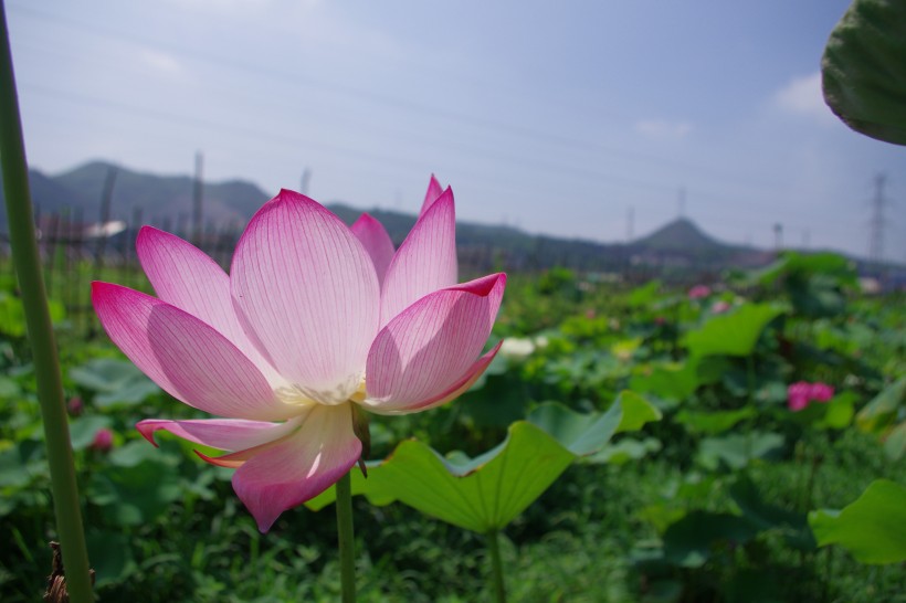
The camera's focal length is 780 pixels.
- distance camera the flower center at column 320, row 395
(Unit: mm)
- 412 mm
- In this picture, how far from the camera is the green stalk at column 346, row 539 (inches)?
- 14.9 in
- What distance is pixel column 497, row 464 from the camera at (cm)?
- 58.7 cm
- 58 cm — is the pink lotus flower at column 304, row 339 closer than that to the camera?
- yep
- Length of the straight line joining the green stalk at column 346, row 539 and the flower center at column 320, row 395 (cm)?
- 7.6 cm
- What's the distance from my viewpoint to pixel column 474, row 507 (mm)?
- 599 mm
